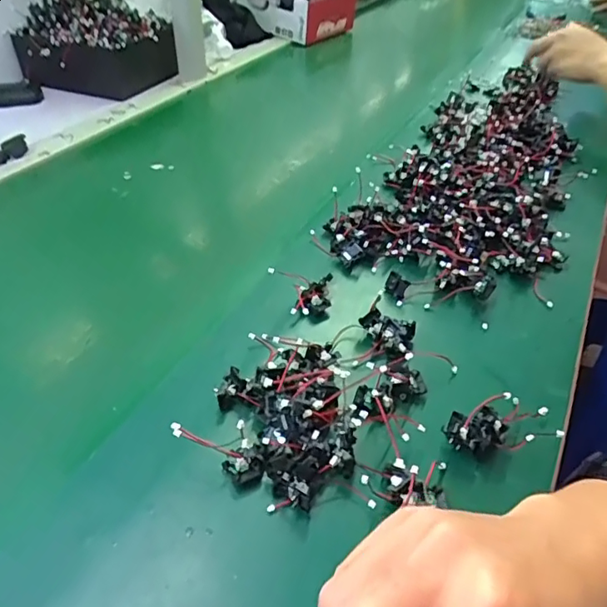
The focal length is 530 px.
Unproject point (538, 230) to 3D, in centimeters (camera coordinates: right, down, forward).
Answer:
(25.7, -8.0, 58.0)

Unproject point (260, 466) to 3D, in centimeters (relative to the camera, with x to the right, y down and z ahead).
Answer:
(-3.0, 11.3, 36.6)

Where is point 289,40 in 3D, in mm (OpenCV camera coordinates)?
(-34, -633, 1270)

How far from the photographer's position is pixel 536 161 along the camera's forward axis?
27.92 inches

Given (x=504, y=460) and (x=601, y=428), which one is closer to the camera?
(x=504, y=460)

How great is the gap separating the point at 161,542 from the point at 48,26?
0.930m

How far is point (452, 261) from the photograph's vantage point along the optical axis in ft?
1.763

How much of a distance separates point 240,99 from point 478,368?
3.059ft

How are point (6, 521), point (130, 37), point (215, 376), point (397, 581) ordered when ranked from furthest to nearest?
point (130, 37) → point (215, 376) → point (6, 521) → point (397, 581)

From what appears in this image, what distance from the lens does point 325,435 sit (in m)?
0.380

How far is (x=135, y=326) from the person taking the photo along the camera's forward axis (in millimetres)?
855

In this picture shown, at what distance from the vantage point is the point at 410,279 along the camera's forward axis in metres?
0.542

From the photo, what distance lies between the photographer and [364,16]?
6.468ft

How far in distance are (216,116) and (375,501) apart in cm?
91.4

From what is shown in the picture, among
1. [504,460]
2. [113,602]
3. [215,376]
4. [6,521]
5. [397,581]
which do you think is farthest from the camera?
[215,376]

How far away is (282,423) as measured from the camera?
1.207ft

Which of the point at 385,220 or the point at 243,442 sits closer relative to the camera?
the point at 243,442

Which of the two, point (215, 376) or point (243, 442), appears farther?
point (215, 376)

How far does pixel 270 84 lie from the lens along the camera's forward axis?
1352 mm

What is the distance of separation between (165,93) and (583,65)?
69.7 cm

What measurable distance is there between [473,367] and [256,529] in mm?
226

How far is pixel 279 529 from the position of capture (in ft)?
1.136

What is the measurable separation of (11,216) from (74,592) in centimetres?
55.3
